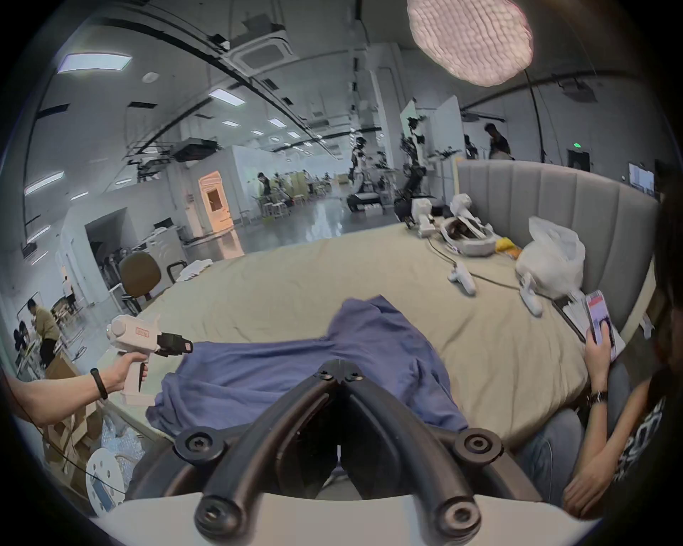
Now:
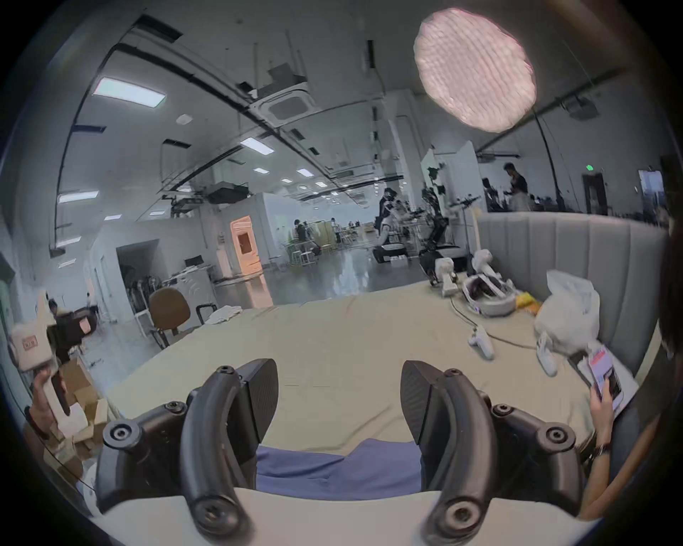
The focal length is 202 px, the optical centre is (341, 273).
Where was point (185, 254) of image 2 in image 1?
[154, 218]
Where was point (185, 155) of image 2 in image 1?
[151, 115]
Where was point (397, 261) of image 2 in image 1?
[371, 209]
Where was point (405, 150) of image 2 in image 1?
[385, 102]
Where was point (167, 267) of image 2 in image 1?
[137, 234]
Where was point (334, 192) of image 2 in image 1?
[307, 143]
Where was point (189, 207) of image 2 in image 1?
[155, 169]
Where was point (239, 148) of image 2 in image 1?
[208, 100]
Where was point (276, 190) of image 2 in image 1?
[246, 142]
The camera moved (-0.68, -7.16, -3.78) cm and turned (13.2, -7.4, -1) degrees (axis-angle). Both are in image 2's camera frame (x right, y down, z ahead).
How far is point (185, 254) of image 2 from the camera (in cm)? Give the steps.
Match in image 1: (154, 218)
Lens distortion: too large to triangulate
Depth ~ 606.2 cm
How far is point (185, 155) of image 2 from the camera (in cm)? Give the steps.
Match in image 1: (151, 115)
Lens distortion: too large to triangulate
Depth ~ 494.9 cm
